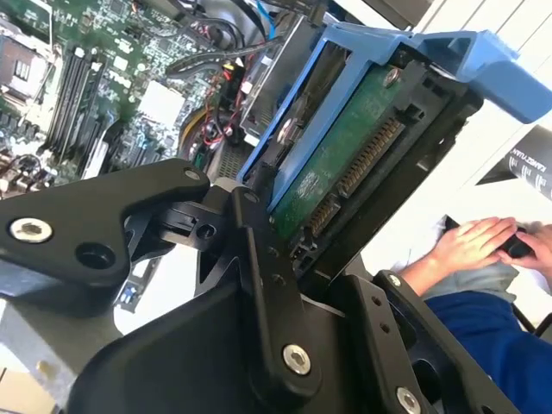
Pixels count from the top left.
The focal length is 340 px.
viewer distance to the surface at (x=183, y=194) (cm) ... 10.2
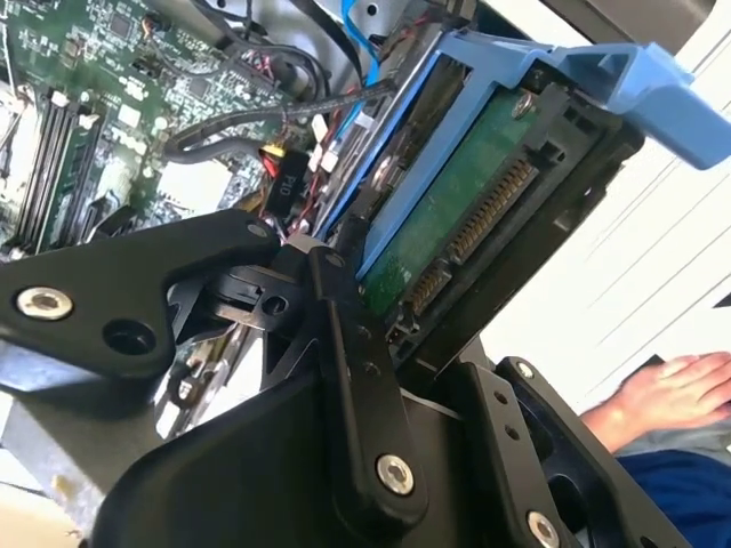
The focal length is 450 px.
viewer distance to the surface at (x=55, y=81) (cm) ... 31.9
